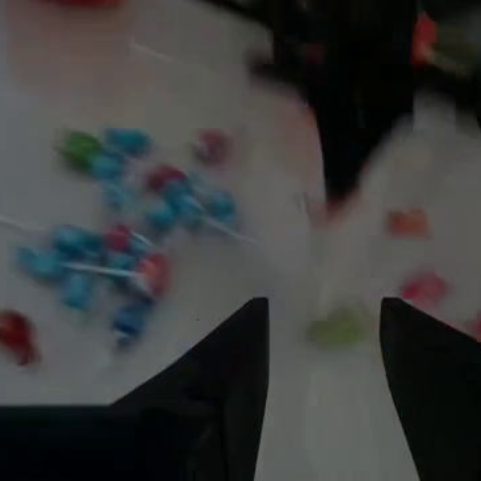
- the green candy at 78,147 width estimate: 3.0 centimetres
